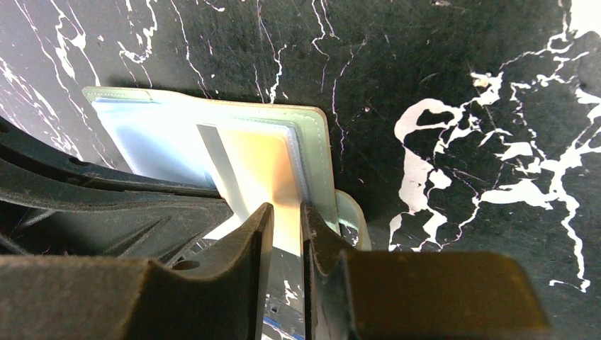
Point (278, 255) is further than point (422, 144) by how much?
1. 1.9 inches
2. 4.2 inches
2.
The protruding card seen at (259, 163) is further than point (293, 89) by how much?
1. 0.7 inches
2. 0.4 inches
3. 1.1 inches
3.
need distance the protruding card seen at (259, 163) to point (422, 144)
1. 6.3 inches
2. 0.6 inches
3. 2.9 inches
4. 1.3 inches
3.
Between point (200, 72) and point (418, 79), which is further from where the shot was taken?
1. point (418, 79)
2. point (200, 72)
2.
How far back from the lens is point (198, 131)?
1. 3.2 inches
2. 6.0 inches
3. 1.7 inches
2.
